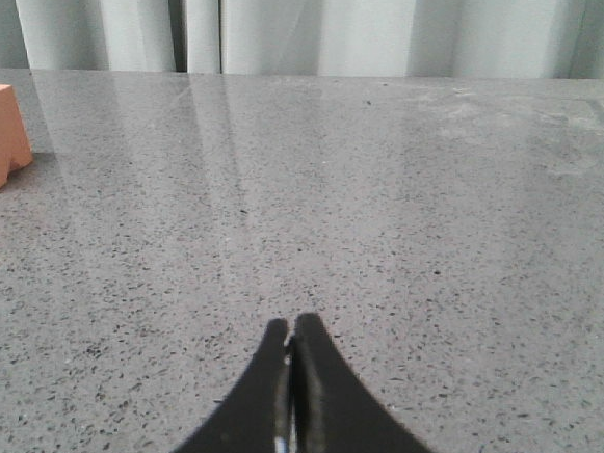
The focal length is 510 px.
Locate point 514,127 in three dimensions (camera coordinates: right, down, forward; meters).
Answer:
(0.192, -0.090, 0.469)

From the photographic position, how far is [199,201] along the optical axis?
0.34 meters

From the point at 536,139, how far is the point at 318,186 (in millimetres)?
210

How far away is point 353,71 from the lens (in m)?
0.64

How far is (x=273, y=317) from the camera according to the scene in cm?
23.9

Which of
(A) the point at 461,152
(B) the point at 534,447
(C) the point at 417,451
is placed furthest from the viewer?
(A) the point at 461,152

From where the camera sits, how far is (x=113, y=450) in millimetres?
178

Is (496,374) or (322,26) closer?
(496,374)

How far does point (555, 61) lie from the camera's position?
2.031 feet

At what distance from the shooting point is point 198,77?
0.63 meters

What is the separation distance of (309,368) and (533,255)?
9.17 inches

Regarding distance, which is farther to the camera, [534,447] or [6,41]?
[6,41]

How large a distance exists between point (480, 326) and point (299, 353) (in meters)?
0.16

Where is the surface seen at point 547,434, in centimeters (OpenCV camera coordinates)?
(8.6, 7.3, 18.5)

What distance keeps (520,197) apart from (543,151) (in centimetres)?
9.7

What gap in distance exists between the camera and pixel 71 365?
0.21 metres

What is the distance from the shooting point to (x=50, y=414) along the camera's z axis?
0.19m

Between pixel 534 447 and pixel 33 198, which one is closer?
pixel 534 447

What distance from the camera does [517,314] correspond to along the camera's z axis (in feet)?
0.79

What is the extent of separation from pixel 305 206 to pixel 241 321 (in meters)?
0.12

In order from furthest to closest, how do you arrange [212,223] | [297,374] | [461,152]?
[461,152]
[212,223]
[297,374]

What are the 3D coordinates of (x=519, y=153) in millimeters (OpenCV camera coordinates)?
(174, -59, 416)

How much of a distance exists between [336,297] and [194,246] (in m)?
0.09
